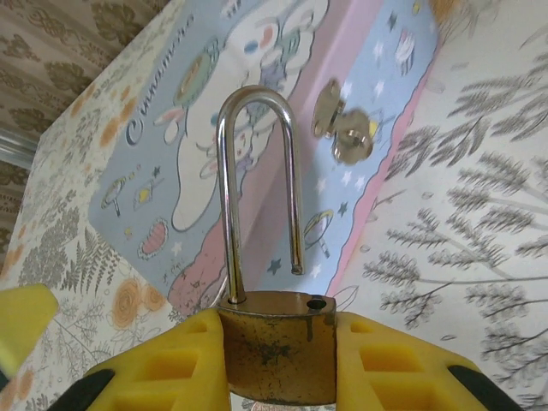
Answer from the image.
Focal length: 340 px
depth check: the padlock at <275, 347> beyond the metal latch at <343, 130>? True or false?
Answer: False.
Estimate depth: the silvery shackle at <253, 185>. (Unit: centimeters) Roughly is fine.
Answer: 11 cm from the camera.
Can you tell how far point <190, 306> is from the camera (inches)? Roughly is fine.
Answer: The camera is 4 in from point <190, 306>.
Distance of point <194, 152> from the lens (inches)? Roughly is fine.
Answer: Approximately 6 in.
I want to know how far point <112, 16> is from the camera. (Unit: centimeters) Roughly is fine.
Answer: Its depth is about 46 cm.
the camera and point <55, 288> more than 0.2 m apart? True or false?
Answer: True.
